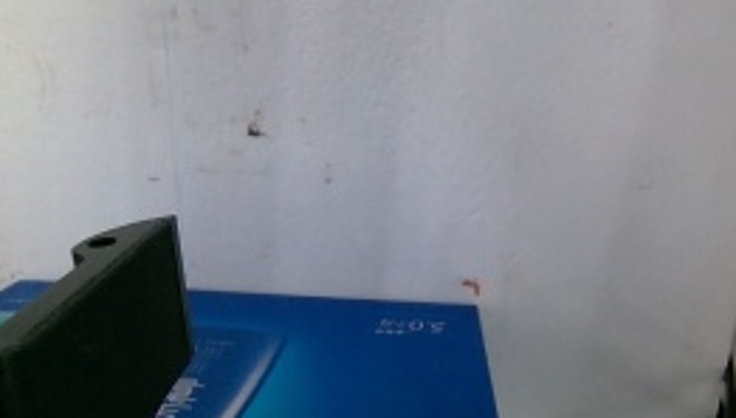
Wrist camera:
the spot at <579, 337> depth value (cm): 32.1
the spot at <69, 55> distance to camera (cm): 30.0
the spot at <463, 9> camera depth (cm): 28.2
